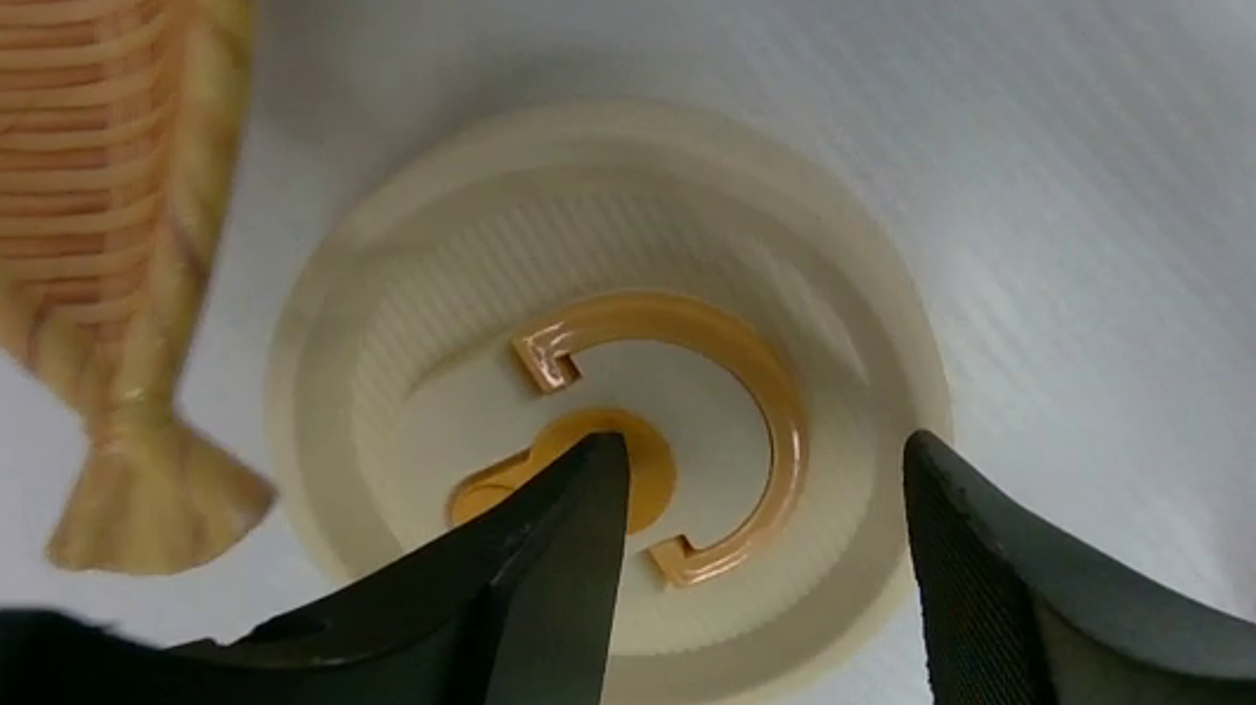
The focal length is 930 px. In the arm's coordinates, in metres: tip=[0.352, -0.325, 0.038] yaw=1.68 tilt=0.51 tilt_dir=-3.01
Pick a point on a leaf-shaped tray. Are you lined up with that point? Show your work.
Leaf-shaped tray: pixel (102, 121)
Where the gripper would land: (760, 416)
Error right in the picture ~ -0.092 m
Error up in the picture ~ 0.054 m
Picture right, in the arm's axes = (cos(yaw), sin(yaw)) = (cos(1.68), sin(1.68)) = (-0.109, 0.994)
Picture up, in the arm's axes = (-sin(yaw), cos(yaw)) = (-0.994, -0.109)
Move = error right * picture right + error up * picture up = -0.092 * (-0.109, 0.994) + 0.054 * (-0.994, -0.109) = (-0.044, -0.097) m
New position = tip + move = (0.352, -0.325) + (-0.044, -0.097) = (0.308, -0.422) m
Distance to move = sqrt((-0.044)**2 + (-0.097)**2) = 0.107 m
Lined up (within 0.02 m)? 0.107 >= 0.02, so no
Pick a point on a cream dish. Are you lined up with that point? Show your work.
Cream dish: pixel (864, 332)
Where the gripper would land: (760, 416)
Error right in the picture ~ 0.018 m
Error up in the picture ~ 0.016 m
Picture right, in the arm's axes = (cos(yaw), sin(yaw)) = (cos(1.68), sin(1.68)) = (-0.109, 0.994)
Picture up, in the arm's axes = (-sin(yaw), cos(yaw)) = (-0.994, -0.109)
Move = error right * picture right + error up * picture up = 0.018 * (-0.109, 0.994) + 0.016 * (-0.994, -0.109) = (-0.018, 0.016) m
New position = tip + move = (0.352, -0.325) + (-0.018, 0.016) = (0.334, -0.309) m
Distance to move = sqrt((-0.018)**2 + 0.016**2) = 0.024 m
Lined up (within 0.02 m)? 0.024 >= 0.02, so no
